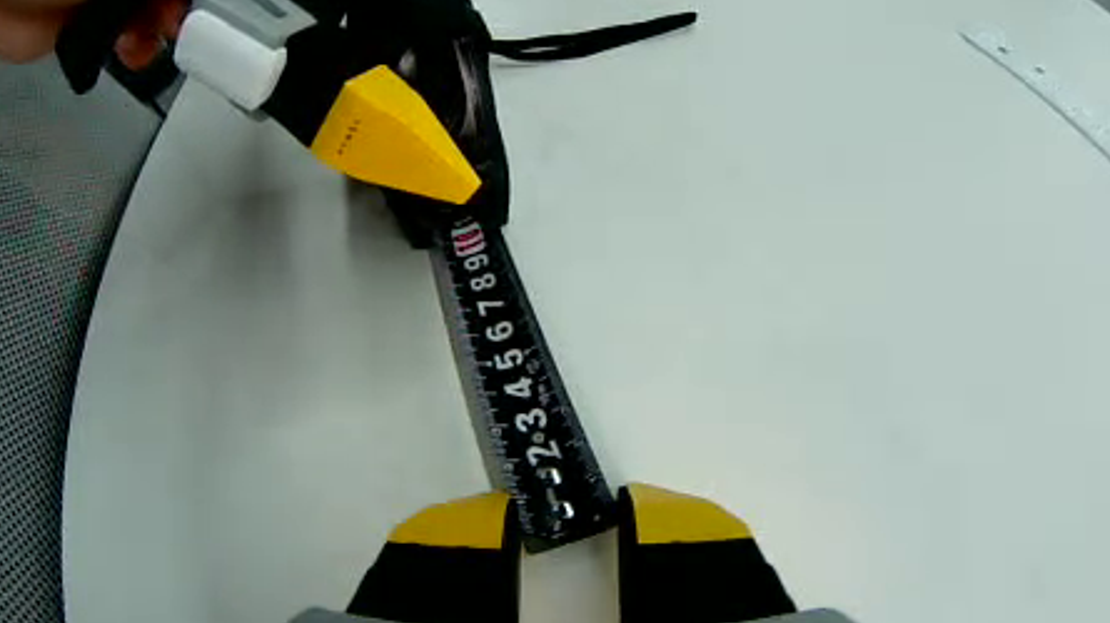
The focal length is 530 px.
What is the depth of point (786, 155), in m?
0.207
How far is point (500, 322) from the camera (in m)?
0.147
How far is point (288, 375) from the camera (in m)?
0.152
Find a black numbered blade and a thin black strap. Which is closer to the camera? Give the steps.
Black numbered blade: at (542, 462), depth ≈ 11.8 cm
Thin black strap: at (552, 48), depth ≈ 27.6 cm
Comparison: 11.8 < 27.6
Closer: black numbered blade
